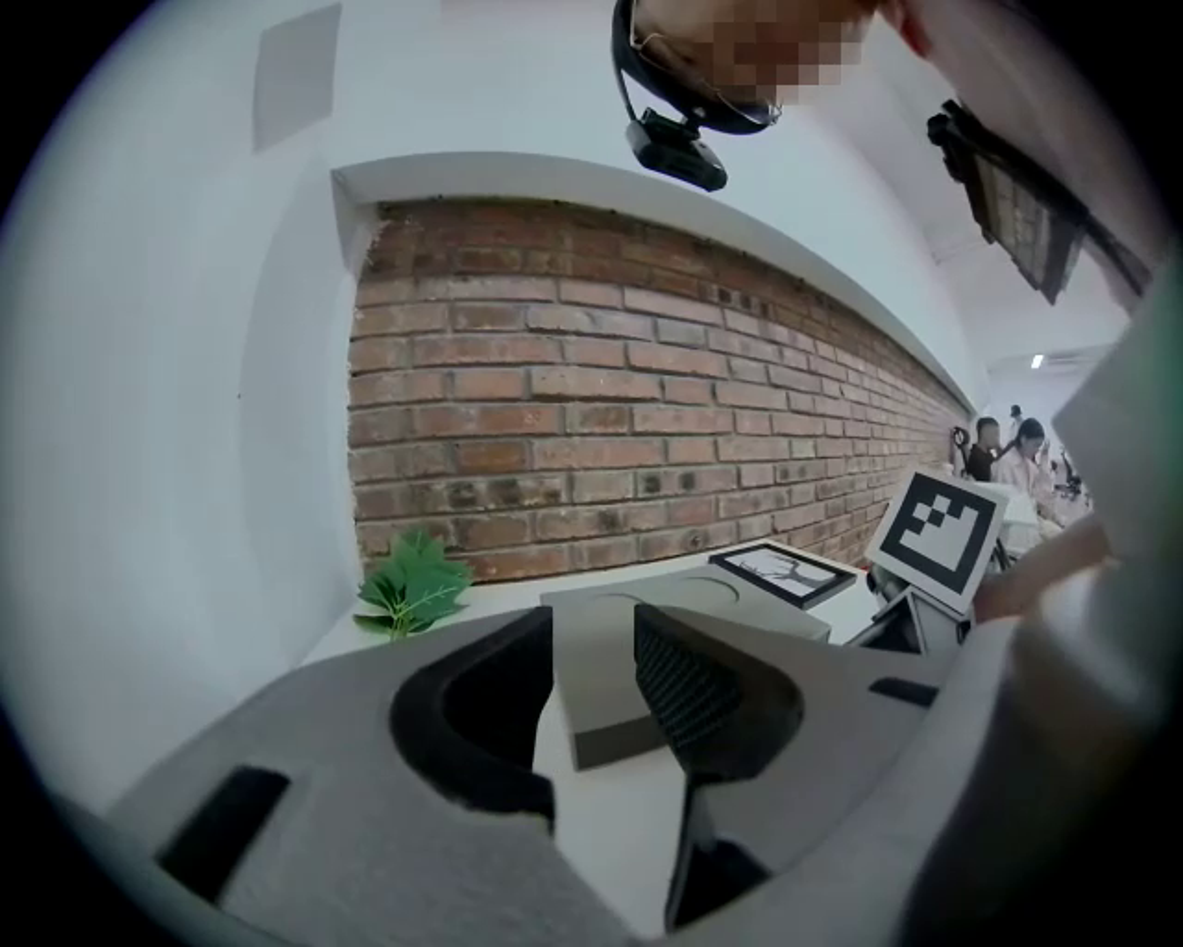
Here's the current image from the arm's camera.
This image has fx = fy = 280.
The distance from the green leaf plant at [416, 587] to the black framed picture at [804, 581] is 53.2cm.
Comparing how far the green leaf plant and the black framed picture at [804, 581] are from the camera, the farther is the black framed picture.
